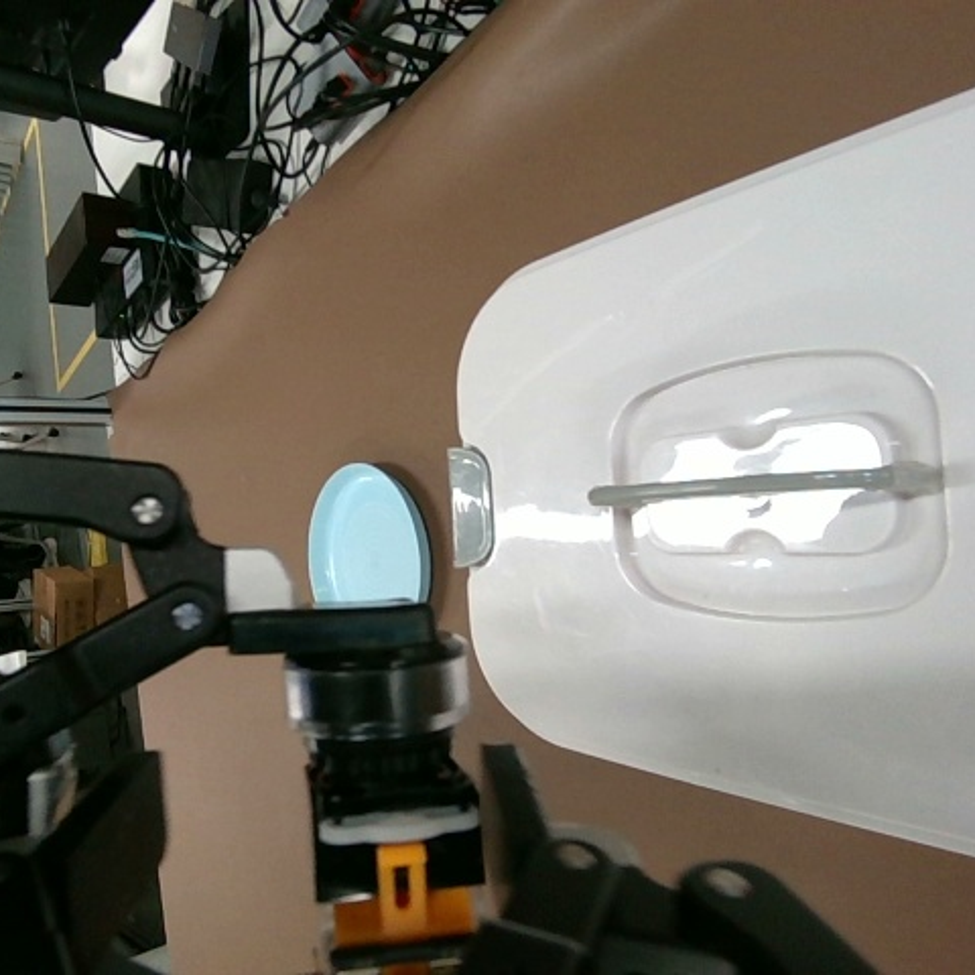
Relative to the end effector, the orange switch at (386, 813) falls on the right.
